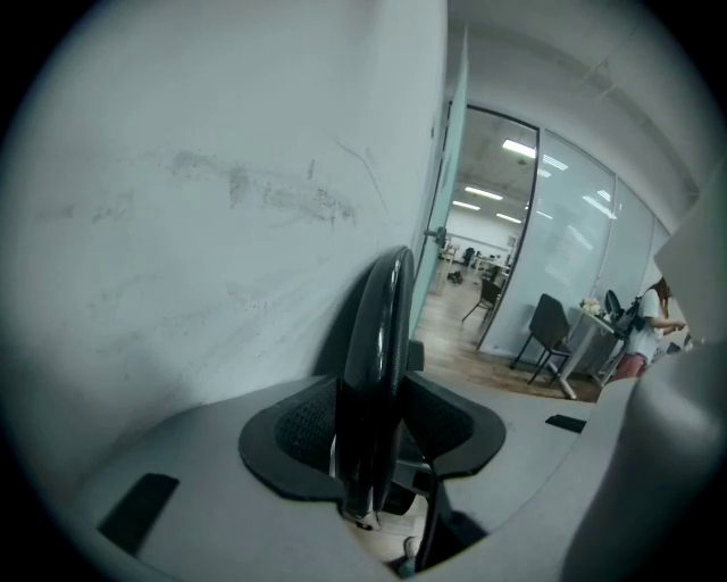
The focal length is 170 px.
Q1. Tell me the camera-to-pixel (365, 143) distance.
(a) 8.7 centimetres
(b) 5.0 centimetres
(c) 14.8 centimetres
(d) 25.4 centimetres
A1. a

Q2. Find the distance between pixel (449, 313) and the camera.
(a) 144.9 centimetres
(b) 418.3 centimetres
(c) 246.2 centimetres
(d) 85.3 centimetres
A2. c

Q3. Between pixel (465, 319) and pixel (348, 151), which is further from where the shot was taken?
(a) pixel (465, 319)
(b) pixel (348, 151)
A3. a

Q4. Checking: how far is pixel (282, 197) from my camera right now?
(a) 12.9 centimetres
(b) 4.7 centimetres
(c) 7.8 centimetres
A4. b

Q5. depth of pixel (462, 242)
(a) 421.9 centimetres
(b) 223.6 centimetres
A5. a

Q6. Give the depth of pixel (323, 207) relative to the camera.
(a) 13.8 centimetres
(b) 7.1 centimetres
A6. b

